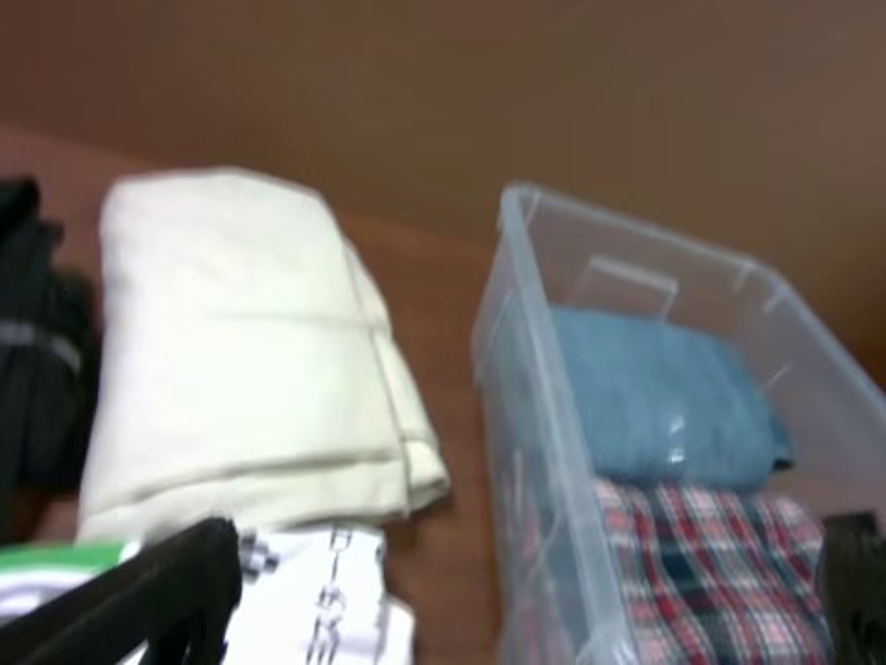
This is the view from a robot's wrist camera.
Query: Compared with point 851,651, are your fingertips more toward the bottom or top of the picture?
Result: The fingertips are nearer the top of the picture than point 851,651.
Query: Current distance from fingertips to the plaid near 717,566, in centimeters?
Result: Distance is 29.6 cm.
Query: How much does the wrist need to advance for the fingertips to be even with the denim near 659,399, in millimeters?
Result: 297 mm along the approach axis.
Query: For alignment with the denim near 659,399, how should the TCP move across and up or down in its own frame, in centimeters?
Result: It's 9.2 cm to the right and 16.1 cm down in the gripper's frame.
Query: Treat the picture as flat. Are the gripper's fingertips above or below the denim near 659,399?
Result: The gripper's fingertips appear below the denim near 659,399 in the picture.
